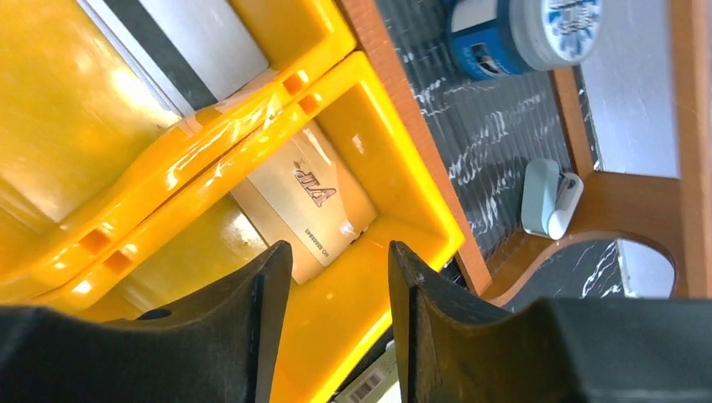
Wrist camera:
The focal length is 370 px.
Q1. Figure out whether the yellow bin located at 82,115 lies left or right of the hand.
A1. left

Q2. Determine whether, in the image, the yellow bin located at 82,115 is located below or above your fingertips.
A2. above

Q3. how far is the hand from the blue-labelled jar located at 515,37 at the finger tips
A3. approximately 6.5 in

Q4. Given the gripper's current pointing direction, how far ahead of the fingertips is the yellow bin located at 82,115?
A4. approximately 2.3 in

